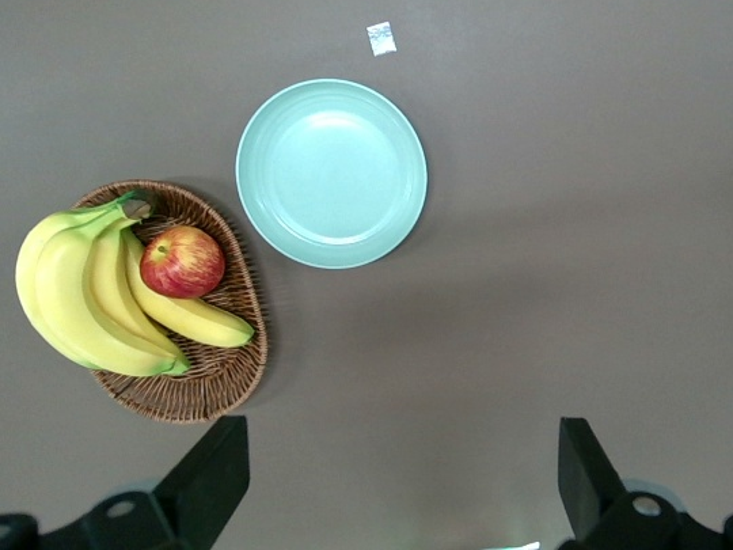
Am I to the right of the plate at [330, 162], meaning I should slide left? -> yep
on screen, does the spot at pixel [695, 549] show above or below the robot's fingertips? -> below
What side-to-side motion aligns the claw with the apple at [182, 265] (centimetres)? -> left 24.1 centimetres
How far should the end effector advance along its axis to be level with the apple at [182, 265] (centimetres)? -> 34.9 centimetres
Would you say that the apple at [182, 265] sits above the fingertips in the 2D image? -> yep
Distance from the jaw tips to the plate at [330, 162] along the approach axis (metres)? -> 0.411 metres
